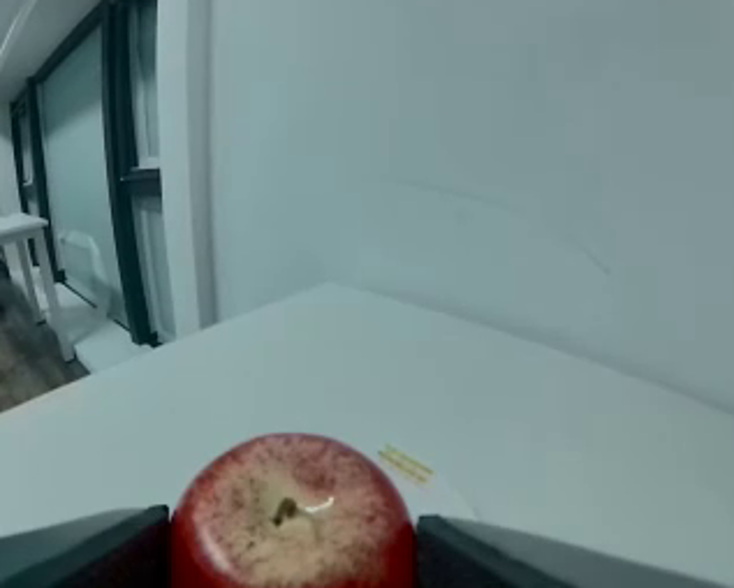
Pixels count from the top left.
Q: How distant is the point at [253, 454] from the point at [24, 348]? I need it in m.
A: 2.470 m
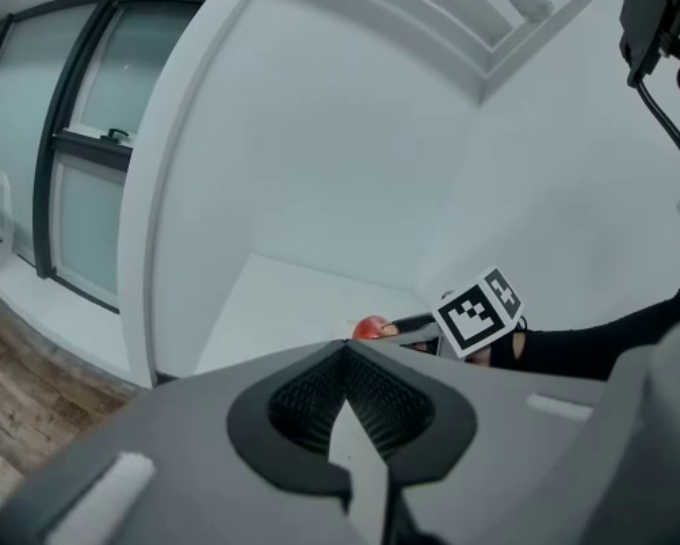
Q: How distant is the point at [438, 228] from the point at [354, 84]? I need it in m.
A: 0.595 m
